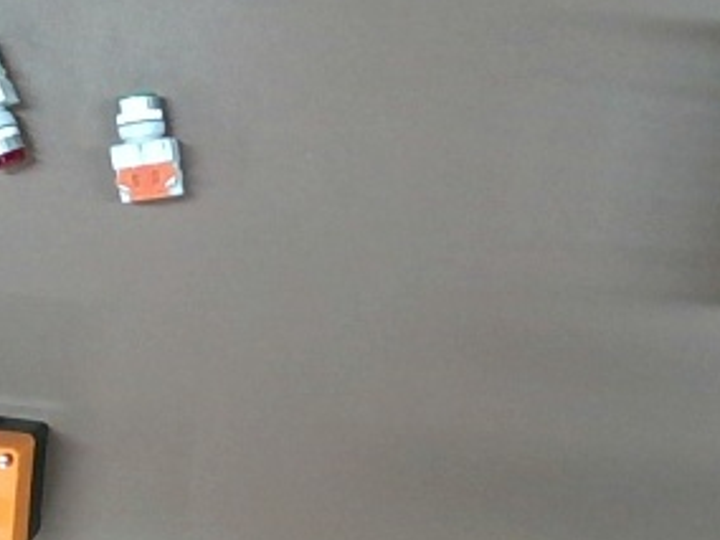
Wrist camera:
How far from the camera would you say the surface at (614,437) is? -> about 25 in
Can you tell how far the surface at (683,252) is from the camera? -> about 25 in
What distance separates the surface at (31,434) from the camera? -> about 24 in
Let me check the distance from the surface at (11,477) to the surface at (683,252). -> about 17 in
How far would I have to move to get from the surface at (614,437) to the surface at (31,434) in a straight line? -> about 15 in
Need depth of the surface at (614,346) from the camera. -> about 25 in
